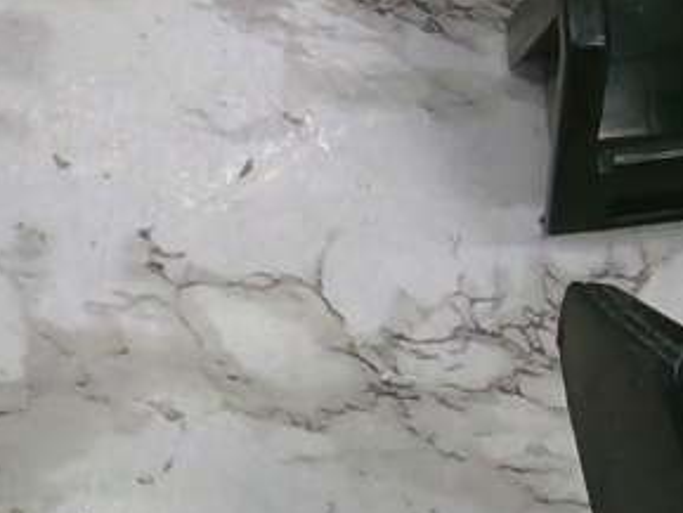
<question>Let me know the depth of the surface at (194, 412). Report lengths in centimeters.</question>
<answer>~30.2 centimeters</answer>
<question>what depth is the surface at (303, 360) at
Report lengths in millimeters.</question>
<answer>~301 millimeters</answer>
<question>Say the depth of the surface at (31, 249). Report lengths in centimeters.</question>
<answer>~30.2 centimeters</answer>
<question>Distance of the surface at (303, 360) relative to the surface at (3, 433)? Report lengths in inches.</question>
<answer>~3.6 inches</answer>
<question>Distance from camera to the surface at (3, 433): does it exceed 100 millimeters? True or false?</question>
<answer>True</answer>
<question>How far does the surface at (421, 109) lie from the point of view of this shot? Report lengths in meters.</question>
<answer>~0.301 meters</answer>
